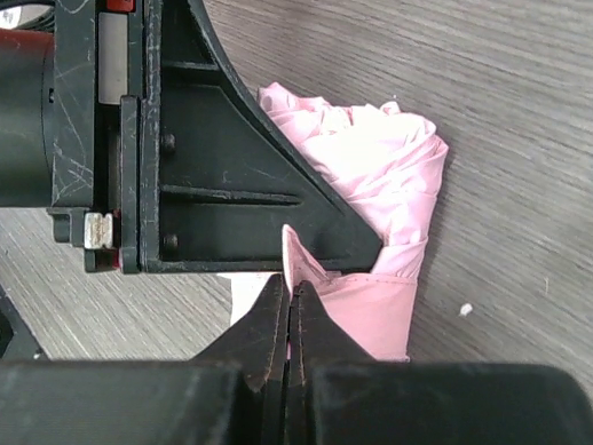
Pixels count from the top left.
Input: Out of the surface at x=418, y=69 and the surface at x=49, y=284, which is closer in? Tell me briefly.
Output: That's the surface at x=418, y=69.
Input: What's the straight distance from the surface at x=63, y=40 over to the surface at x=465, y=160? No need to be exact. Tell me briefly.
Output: It's about 145 millimeters.
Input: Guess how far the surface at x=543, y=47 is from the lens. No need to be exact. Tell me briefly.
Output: I'd say 171 millimeters.
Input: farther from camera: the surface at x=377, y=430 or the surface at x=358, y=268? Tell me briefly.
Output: I think the surface at x=358, y=268.
